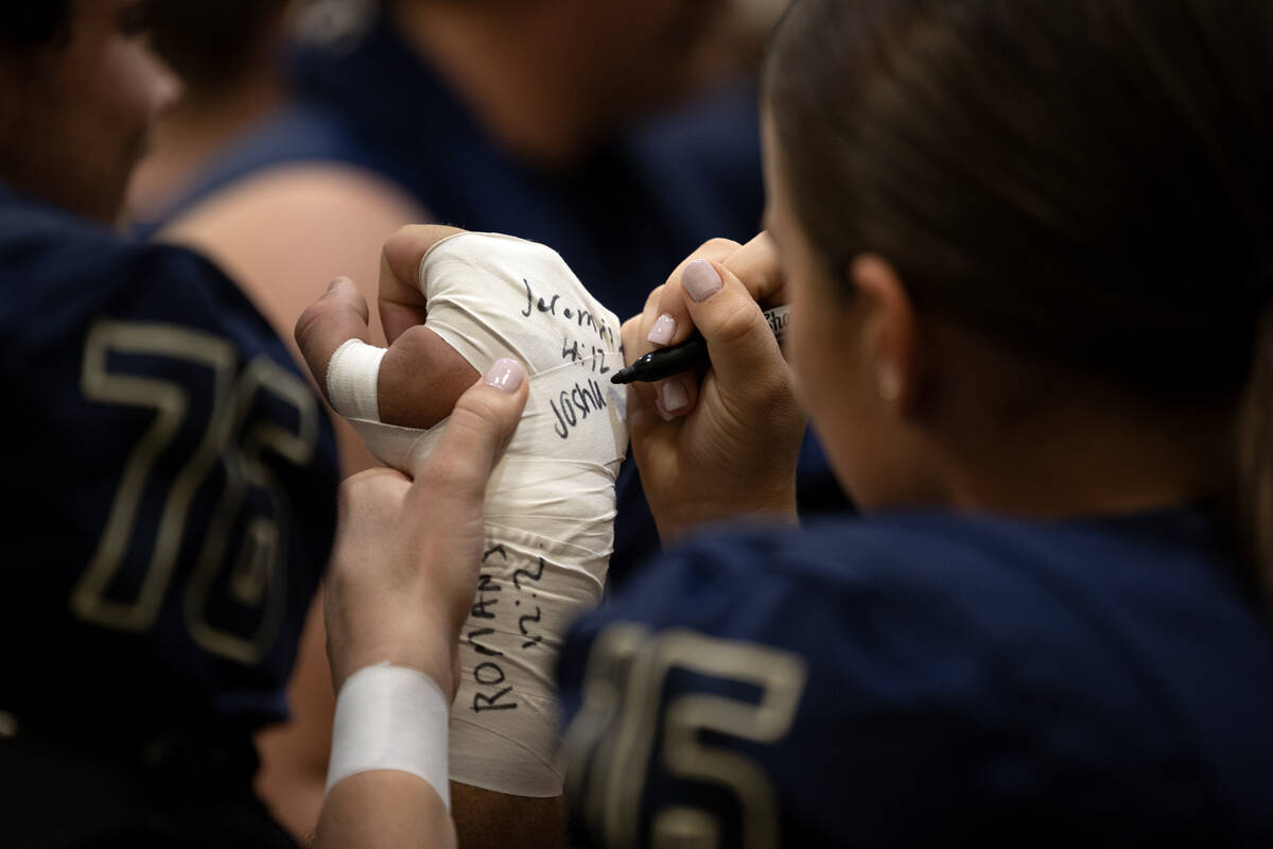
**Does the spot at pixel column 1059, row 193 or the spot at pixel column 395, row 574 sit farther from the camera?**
The spot at pixel column 395, row 574

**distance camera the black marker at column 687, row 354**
Around 91.6 centimeters

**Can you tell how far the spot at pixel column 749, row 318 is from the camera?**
Around 91.0 centimeters

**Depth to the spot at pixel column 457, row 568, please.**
Around 84.3 centimeters

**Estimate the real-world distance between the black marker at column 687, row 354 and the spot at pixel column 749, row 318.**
Around 3.1 centimeters

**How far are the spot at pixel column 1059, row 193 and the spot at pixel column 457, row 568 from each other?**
Around 27.6 centimeters

